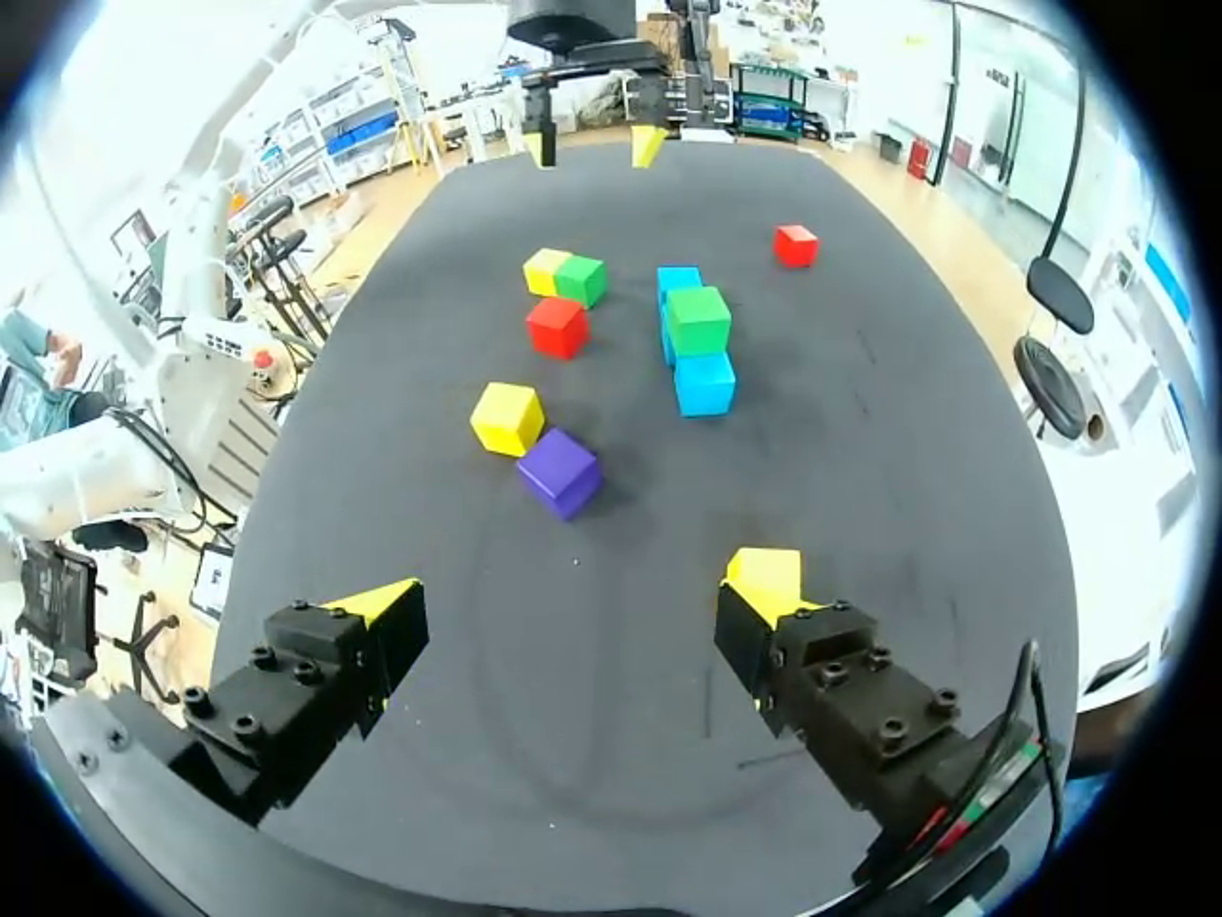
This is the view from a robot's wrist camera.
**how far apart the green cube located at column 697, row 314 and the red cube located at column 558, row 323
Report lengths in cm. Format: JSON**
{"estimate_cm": 9.5}

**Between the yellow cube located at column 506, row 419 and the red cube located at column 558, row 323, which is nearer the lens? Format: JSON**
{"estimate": "yellow cube"}

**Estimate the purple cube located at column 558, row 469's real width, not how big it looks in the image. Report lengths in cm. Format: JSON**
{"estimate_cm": 3.9}

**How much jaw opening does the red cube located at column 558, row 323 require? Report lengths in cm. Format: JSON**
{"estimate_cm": 4.0}

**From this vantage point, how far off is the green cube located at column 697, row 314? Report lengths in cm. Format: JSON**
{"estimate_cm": 20.5}

